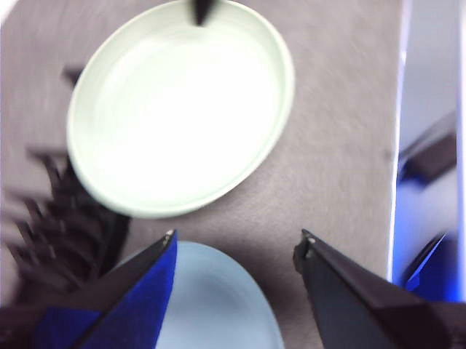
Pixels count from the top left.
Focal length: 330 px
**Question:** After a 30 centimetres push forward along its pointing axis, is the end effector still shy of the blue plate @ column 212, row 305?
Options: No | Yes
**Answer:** No

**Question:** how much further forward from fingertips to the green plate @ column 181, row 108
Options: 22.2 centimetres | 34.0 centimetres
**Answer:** 22.2 centimetres

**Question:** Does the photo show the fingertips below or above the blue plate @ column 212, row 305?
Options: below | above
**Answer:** above

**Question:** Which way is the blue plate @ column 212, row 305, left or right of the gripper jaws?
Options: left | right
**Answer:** left

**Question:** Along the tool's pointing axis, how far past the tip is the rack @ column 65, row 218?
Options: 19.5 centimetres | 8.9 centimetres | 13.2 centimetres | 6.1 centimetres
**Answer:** 19.5 centimetres

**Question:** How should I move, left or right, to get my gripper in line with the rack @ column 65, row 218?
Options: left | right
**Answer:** left

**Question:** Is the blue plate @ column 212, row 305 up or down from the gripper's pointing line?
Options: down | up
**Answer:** down

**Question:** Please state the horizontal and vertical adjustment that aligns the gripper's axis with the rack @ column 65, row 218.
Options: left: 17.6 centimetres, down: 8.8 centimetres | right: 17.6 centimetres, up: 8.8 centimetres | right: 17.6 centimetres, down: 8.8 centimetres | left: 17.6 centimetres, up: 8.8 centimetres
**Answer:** left: 17.6 centimetres, down: 8.8 centimetres

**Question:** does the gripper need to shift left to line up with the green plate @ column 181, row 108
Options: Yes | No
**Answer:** Yes

